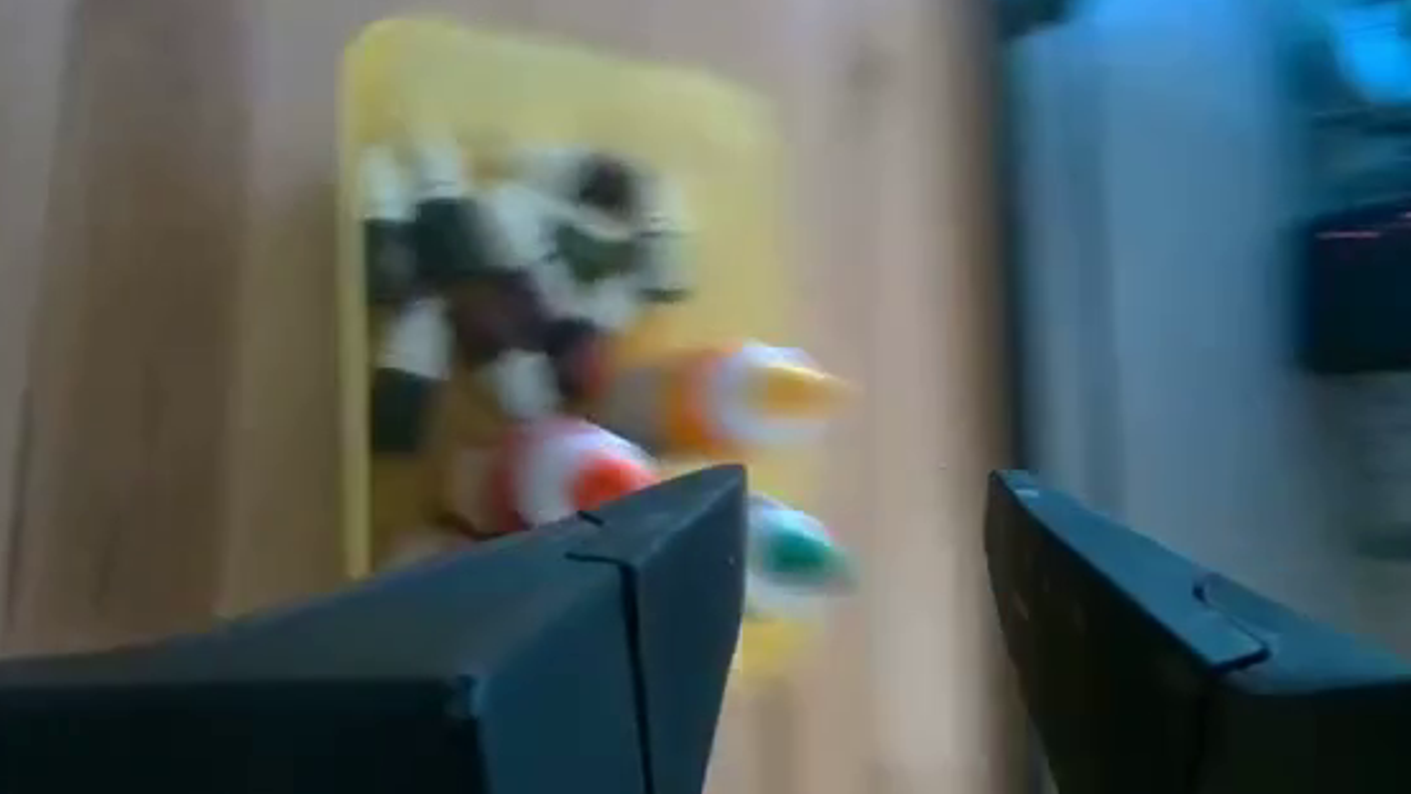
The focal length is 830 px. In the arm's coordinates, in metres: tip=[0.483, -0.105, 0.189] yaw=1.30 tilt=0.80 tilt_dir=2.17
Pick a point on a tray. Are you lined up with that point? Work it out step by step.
Tray: at (391, 282)
Going straight down, the gripper lands at: (505, 524)
Error right in the image ≈ -0.043 m
Error up in the image ≈ 0.069 m
Image right, in the arm's axes = (cos(yaw), sin(yaw)) = (cos(1.30), sin(1.30)) = (0.267, 0.964)
Image up, in the arm's axes = (-sin(yaw), cos(yaw)) = (-0.964, 0.267)
Move = error right * image right + error up * image up = -0.043 * (0.267, 0.964) + 0.069 * (-0.964, 0.267) = (-0.078, -0.023) m
Target = tip + move = (0.483, -0.105) + (-0.078, -0.023) = (0.405, -0.128) m
Distance to move = sqrt((-0.078)^2 + (-0.023)^2) = 0.081 m
Lined up (within 0.02 m)? 0.081 >= 0.02, so no
